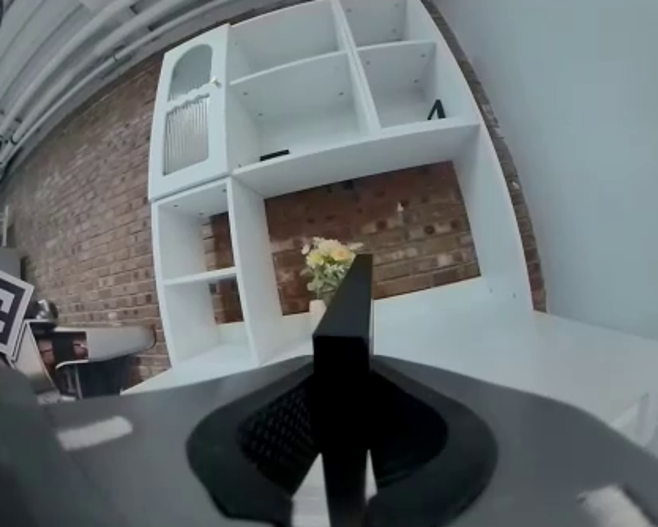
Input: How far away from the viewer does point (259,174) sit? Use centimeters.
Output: 61.1 centimeters
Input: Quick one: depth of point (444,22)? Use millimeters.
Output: 770 millimeters
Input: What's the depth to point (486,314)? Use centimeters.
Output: 56.2 centimeters
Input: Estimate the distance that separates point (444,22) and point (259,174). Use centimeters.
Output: 125.9 centimeters
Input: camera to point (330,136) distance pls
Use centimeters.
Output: 77.6 centimeters
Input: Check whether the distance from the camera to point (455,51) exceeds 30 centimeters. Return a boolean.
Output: true
